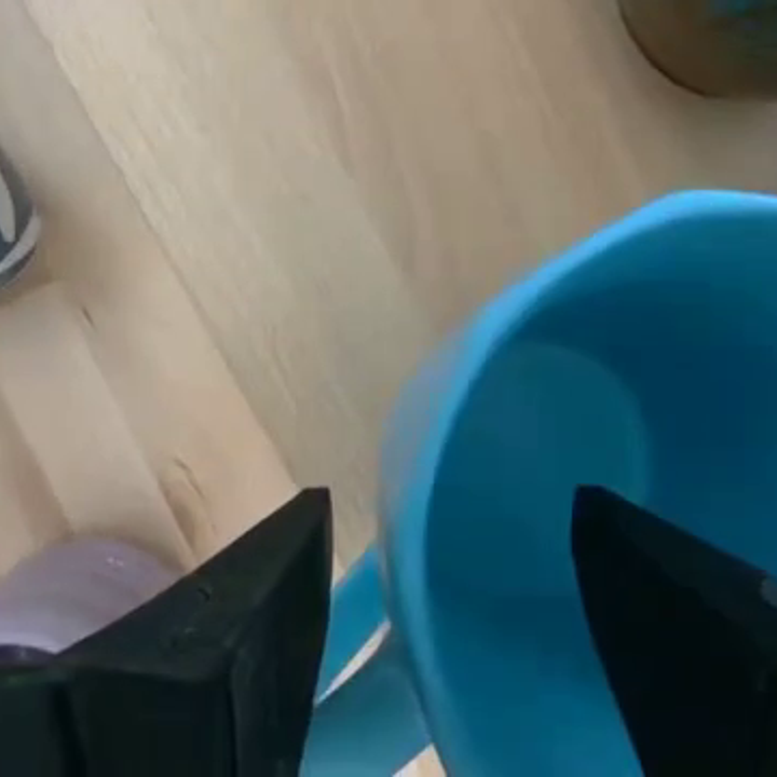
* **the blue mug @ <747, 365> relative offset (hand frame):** right: 50 mm; up: 18 mm; forward: 19 mm
